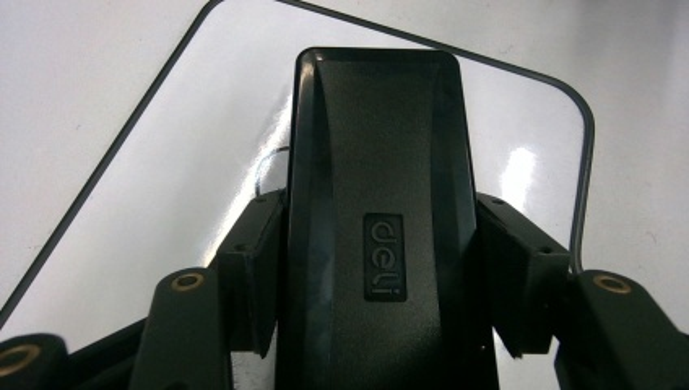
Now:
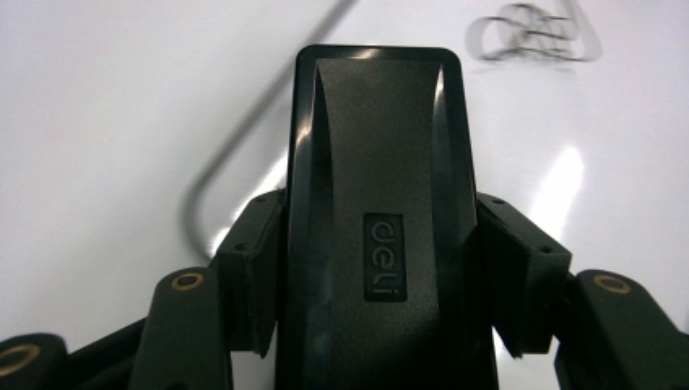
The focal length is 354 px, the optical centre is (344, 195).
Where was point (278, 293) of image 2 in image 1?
on the gripper
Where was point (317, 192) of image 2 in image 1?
moved
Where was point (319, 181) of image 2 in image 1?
moved
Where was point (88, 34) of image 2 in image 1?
out of view
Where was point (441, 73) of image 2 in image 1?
moved
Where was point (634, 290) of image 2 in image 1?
on the gripper
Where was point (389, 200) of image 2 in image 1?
moved
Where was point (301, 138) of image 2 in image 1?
moved
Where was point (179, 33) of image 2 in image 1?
out of view
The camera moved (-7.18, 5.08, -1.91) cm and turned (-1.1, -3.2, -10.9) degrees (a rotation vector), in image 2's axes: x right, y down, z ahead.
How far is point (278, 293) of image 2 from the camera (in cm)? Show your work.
Match in image 1: it moves with the camera, so can't triangulate
Estimated depth: about 7.9 cm
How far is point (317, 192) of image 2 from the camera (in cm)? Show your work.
Match in image 1: it moved, so can't triangulate
Estimated depth: about 8.3 cm
